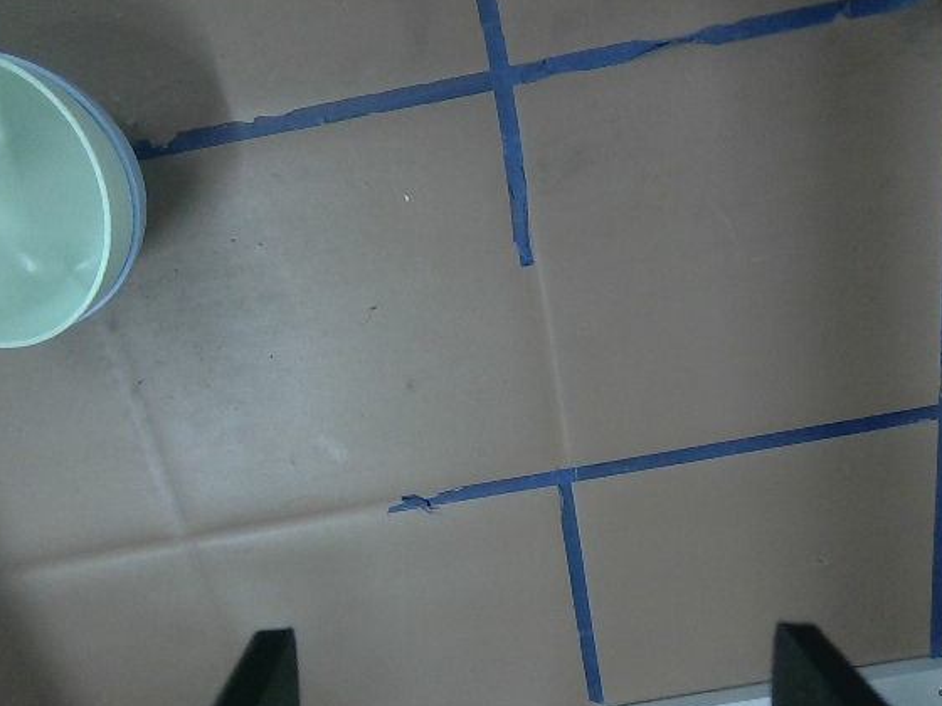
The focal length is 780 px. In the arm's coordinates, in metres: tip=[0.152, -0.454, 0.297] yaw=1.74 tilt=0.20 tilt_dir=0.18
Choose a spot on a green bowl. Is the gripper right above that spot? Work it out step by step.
Green bowl: at (7, 194)
Where the gripper would land: (493, 313)
Error right in the image ≈ -0.259 m
Error up in the image ≈ 0.074 m
Image right, in the arm's axes = (cos(yaw), sin(yaw)) = (cos(1.74), sin(1.74)) = (-0.168, 0.986)
Image up, in the arm's axes = (-sin(yaw), cos(yaw)) = (-0.986, -0.168)
Move = error right × image right + error up × image up = -0.259 × (-0.168, 0.986) + 0.074 × (-0.986, -0.168) = (-0.029, -0.268) m
Goal = tip + move = (0.152, -0.454) + (-0.029, -0.268) = (0.123, -0.722) m
Length of the move = √((-0.029)² + (-0.268)²) = 0.270 m
Lined up (within 0.02 m)? 0.270 ≥ 0.02, so no
